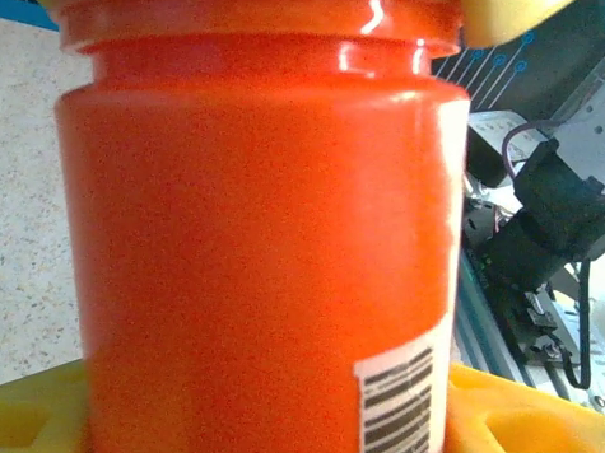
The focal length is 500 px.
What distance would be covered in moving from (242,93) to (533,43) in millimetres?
751

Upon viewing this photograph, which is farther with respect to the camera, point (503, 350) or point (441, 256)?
point (503, 350)

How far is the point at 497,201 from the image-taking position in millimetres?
595

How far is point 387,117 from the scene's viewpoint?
49 millimetres

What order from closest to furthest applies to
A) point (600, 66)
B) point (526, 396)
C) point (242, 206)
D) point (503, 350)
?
point (242, 206) < point (526, 396) < point (503, 350) < point (600, 66)

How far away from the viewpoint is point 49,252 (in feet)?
1.107

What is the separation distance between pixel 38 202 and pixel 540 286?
1.478ft

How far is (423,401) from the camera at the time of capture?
2.35 inches

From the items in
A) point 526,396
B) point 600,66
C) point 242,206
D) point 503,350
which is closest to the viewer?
point 242,206

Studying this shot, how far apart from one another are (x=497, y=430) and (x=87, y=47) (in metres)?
0.070

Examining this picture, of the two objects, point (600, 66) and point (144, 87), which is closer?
point (144, 87)

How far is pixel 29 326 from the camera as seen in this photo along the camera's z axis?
0.982ft

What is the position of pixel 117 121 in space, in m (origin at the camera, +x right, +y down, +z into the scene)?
(-0.019, -0.011, 0.048)

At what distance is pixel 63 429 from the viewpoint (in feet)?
0.202

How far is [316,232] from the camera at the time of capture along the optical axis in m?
0.049

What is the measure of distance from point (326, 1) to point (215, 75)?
13 mm

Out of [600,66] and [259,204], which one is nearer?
[259,204]

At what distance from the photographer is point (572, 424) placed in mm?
66

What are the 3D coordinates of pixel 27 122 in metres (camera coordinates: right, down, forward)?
(-0.240, -0.090, 0.409)

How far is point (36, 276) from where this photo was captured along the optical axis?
32.2 cm

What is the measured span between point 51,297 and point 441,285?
0.318 m

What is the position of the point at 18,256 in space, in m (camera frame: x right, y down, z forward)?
(-0.195, 0.021, 0.326)

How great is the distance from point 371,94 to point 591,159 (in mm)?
399
